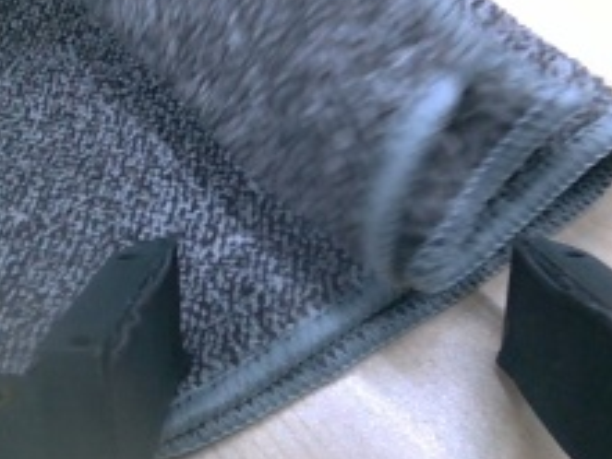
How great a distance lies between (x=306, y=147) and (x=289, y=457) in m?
0.054

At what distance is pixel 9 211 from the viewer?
11.4 centimetres

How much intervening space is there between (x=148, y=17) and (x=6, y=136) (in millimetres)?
41

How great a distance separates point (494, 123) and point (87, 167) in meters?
0.080

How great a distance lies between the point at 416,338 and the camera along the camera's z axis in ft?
0.363

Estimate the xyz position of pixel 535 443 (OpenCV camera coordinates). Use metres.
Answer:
(0.038, 0.035, 0.099)

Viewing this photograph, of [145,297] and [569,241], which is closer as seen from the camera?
[145,297]

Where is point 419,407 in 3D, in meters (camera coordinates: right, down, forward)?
(0.020, 0.031, 0.104)

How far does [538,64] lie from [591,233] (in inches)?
1.67

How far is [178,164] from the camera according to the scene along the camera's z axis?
12.0 centimetres

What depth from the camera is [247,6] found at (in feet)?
0.369

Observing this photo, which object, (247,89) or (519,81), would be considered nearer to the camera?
(519,81)

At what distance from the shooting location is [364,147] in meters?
0.103

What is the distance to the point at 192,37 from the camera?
0.395 feet

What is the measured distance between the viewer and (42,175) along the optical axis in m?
0.121

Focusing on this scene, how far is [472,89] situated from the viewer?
0.087 metres

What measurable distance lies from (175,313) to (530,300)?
0.165 feet

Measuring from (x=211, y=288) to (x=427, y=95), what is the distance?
48 millimetres

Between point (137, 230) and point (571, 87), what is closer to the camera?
point (571, 87)

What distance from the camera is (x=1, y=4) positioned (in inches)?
6.68

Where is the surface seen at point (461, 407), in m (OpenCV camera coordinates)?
(0.027, 0.031, 0.103)
